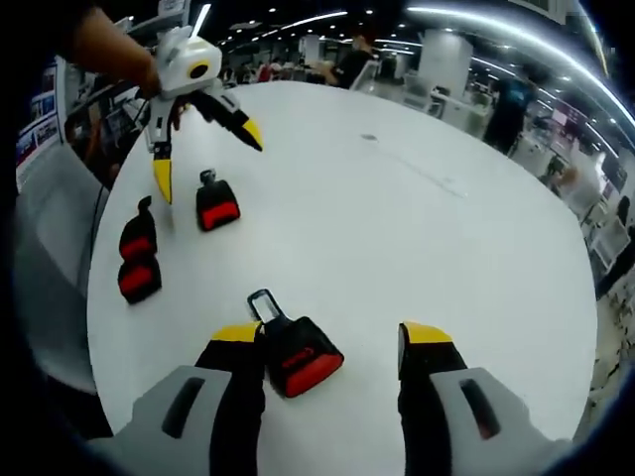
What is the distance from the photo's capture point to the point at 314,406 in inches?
4.67

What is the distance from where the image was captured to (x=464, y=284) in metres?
0.199

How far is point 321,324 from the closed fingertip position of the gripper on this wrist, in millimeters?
47

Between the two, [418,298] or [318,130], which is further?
[318,130]

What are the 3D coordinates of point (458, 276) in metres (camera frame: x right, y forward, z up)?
(0.157, 0.207, -0.048)

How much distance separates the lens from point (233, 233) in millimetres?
241

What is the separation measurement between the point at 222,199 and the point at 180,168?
269 mm

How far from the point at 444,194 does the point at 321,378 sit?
34.8 centimetres

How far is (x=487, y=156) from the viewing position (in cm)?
57.9

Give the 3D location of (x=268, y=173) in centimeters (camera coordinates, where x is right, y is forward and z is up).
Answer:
(-9.8, 34.8, 11.0)

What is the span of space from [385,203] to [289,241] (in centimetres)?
15.1

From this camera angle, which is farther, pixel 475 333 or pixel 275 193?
pixel 275 193

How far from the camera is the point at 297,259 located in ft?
0.719

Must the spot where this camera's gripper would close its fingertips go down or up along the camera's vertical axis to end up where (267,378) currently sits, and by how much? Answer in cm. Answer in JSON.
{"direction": "down", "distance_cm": 4.9}

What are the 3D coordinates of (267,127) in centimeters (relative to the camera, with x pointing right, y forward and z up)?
(-17.1, 55.6, 32.5)

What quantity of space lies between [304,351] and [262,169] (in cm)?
32.1

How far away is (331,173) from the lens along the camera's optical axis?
353 mm

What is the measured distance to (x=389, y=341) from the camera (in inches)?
6.23

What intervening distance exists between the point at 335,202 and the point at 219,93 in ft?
0.728

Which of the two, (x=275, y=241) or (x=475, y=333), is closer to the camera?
(x=475, y=333)

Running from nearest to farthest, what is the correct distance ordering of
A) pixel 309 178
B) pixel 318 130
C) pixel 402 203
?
pixel 402 203
pixel 309 178
pixel 318 130

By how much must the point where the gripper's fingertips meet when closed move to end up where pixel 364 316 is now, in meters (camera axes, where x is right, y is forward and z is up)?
(0.032, 0.050, -0.011)

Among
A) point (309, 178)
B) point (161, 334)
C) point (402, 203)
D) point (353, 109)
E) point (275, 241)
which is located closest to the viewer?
point (161, 334)

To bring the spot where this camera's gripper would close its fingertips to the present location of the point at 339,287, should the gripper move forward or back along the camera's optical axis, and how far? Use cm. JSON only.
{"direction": "forward", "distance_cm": 7.2}

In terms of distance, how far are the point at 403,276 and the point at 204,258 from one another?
220 mm

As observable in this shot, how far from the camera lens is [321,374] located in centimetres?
12.4

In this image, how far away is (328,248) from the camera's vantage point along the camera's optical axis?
23.1 cm
